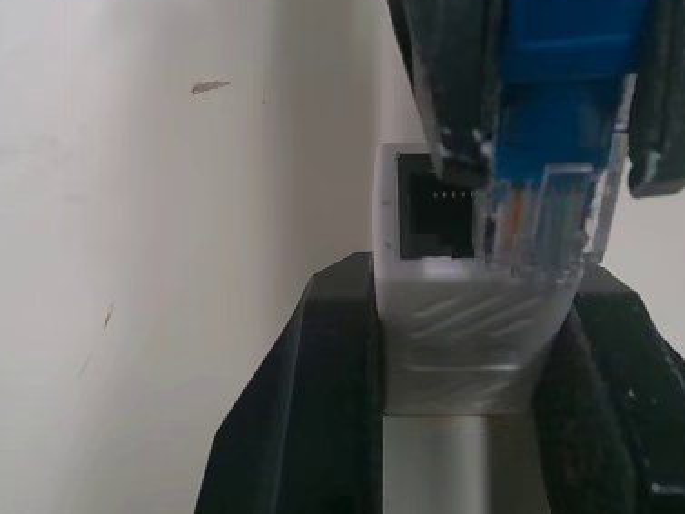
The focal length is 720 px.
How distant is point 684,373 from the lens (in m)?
0.07

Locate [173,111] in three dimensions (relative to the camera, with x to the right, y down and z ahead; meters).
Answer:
(-0.032, -0.028, 0.136)

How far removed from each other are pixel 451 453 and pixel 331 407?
3.0 cm

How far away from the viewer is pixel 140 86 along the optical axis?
14.1cm

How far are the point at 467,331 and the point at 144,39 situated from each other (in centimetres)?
10.7

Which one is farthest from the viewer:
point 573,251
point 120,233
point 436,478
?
point 120,233

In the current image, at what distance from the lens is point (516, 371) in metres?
0.08

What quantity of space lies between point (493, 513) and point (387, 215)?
0.129 feet

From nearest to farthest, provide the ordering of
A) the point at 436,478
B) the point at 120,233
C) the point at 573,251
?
the point at 573,251 < the point at 436,478 < the point at 120,233

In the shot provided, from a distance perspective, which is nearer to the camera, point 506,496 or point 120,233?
point 506,496

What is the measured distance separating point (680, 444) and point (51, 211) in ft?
0.34

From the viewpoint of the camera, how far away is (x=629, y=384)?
64mm

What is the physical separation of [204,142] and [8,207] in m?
0.04

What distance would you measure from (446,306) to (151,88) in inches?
3.64

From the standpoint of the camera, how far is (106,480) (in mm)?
99

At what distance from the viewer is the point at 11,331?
0.366 ft

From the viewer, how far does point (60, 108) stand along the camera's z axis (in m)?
0.14

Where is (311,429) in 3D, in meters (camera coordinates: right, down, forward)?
(-0.003, 0.015, 0.064)

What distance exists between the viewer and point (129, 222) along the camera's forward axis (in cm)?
12.2

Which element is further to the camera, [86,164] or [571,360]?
[86,164]

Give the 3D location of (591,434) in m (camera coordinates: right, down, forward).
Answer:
(0.023, 0.016, 0.066)

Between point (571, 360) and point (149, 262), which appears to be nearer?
point (571, 360)

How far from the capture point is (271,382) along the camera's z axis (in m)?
0.07
